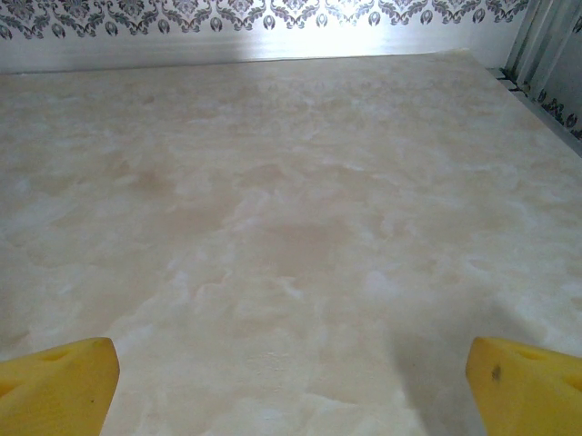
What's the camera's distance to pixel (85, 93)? 381 mm
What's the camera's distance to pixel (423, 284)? 202 mm
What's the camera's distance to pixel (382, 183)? 266 mm
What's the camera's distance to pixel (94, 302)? 199 mm
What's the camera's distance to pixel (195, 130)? 323 mm
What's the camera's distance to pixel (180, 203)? 255 mm
